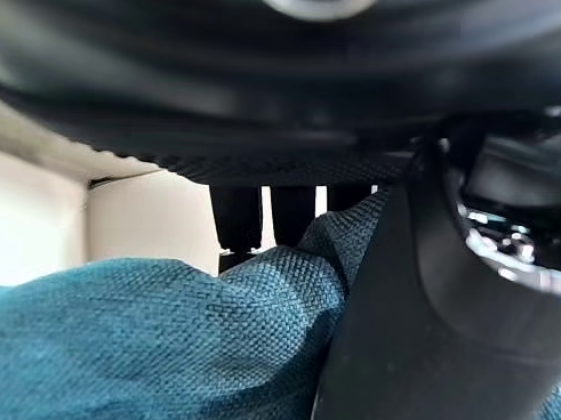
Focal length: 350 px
- Are the camera and the point at (53, 406) separated by more than 17 centimeters? Format: JSON
- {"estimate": false}
- I'd like to know which is nearer the camera: the point at (166, 33) or the point at (360, 152). Format: JSON
- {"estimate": "point at (166, 33)"}
- how far away is the point at (21, 369) from the camera in this shot
Report lengths in cm. Format: JSON
- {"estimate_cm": 8.4}
- Would the point at (375, 295) be more than 20 centimeters from the camera in this shot? Format: JSON
- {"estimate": false}
- What is the distance between the camera and the point at (527, 245) in cm? Format: JSON
- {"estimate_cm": 5.9}
- Are the camera and the point at (335, 231) separated by more than 20 centimeters? Format: JSON
- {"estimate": false}
